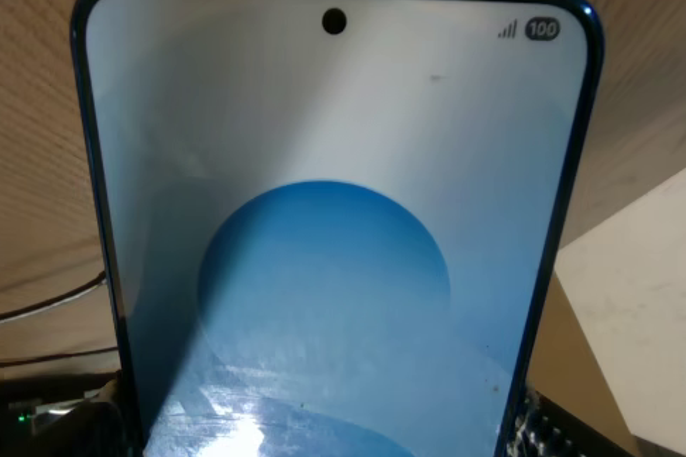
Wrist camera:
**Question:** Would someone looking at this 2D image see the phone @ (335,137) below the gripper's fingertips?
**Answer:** no

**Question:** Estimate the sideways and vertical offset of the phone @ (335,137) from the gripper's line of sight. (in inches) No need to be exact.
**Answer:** right 0 in, then up 2 in

